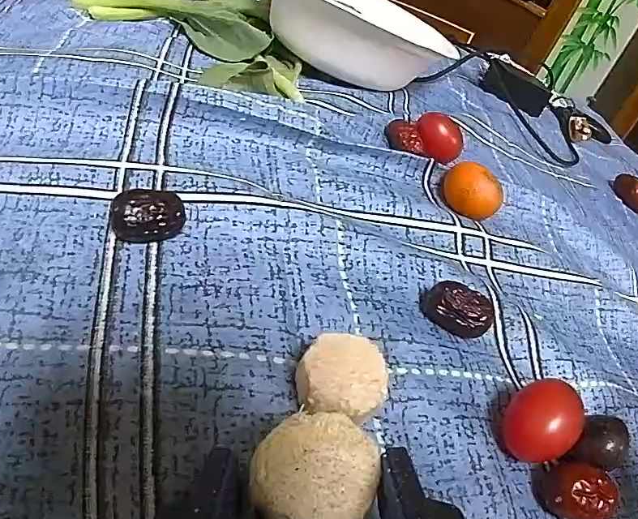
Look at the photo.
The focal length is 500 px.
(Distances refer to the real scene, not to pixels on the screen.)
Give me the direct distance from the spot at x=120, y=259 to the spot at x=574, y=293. about 8.8 inches
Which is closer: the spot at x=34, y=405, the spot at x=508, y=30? the spot at x=34, y=405
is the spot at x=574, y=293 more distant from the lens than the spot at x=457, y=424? yes
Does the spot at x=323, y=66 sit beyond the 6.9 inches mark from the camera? yes
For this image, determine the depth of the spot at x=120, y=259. about 6.4 inches
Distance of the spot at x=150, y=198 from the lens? about 6.6 inches
